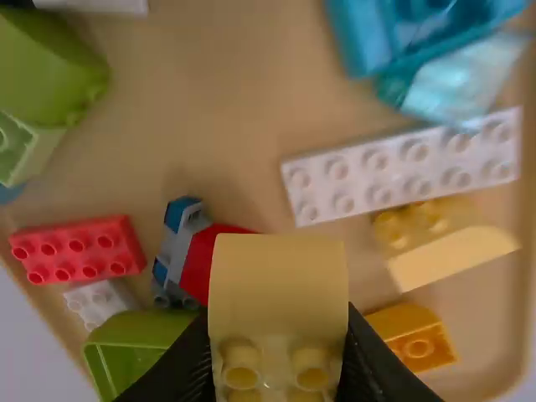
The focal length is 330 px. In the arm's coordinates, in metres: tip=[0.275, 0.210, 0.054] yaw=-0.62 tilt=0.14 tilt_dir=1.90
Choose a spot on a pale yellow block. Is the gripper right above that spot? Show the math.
Pale yellow block: at (277, 290)
Where the gripper would land: (276, 322)
Error right in the image ≈ 0.002 m
Error up in the image ≈ 0.020 m
Image right, in the arm's axes = (cos(yaw), sin(yaw)) = (cos(-0.62), sin(-0.62)) = (0.814, -0.581)
Image up, in the arm's axes = (-sin(yaw), cos(yaw)) = (0.581, 0.814)
Move = error right × image right + error up × image up = 0.002 × (0.814, -0.581) + 0.020 × (0.581, 0.814) = (0.013, 0.015) m
Target = tip + move = (0.275, 0.210) + (0.013, 0.015) = (0.288, 0.225) m
Distance to move = √(0.013² + 0.015²) = 0.01985 m
Lined up (within 0.02 m)? 0.01985 < 0.02, so yes
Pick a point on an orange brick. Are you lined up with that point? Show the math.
Orange brick: at (415, 337)
Where the gripper would land: (276, 322)
Error right in the image ≈ 0.068 m
Error up in the image ≈ -0.064 m
Image right, in the arm's axes = (cos(yaw), sin(yaw)) = (cos(-0.62), sin(-0.62)) = (0.814, -0.581)
Image up, in the arm's axes = (-sin(yaw), cos(yaw)) = (0.581, 0.814)
Move = error right × image right + error up × image up = 0.068 × (0.814, -0.581) + (-0.064) × (0.581, 0.814) = (0.018, -0.092) m
Target = tip + move = (0.275, 0.210) + (0.018, -0.092) = (0.293, 0.118) m
Distance to move = √(0.018² + (-0.092)²) = 0.094 m
Lined up (within 0.02 m)? 0.094 ≥ 0.02, so no
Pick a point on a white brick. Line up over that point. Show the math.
White brick: at (402, 168)
Where the gripper would land: (276, 322)
Error right in the image ≈ 0.049 m
Error up in the image ≈ 0.028 m
Image right, in the arm's axes = (cos(yaw), sin(yaw)) = (cos(-0.62), sin(-0.62)) = (0.814, -0.581)
Image up, in the arm's axes = (-sin(yaw), cos(yaw)) = (0.581, 0.814)
Move = error right × image right + error up × image up = 0.049 × (0.814, -0.581) + 0.028 × (0.581, 0.814) = (0.056, -0.006) m
Target = tip + move = (0.275, 0.210) + (0.056, -0.006) = (0.331, 0.204) m
Distance to move = √(0.056² + (-0.006)²) = 0.056 m
Lined up already (within 0.02 m)? 0.056 ≥ 0.02, so no
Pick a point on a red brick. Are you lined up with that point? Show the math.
Red brick: at (79, 250)
Where the gripper would land: (276, 322)
Error right in the image ≈ -0.111 m
Error up in the image ≈ -0.019 m, ignoring height (the point only appears above the landing spot because of the viewpoint)
Image right, in the arm's axes = (cos(yaw), sin(yaw)) = (cos(-0.62), sin(-0.62)) = (0.814, -0.581)
Image up, in the arm's axes = (-sin(yaw), cos(yaw)) = (0.581, 0.814)
Move = error right × image right + error up × image up = -0.111 × (0.814, -0.581) + (-0.019) × (0.581, 0.814) = (-0.101, 0.049) m
Target = tip + move = (0.275, 0.210) + (-0.101, 0.049) = (0.174, 0.259) m
Distance to move = √((-0.101)² + 0.049²) = 0.112 m
Lined up (within 0.02 m)? 0.112 ≥ 0.02, so no
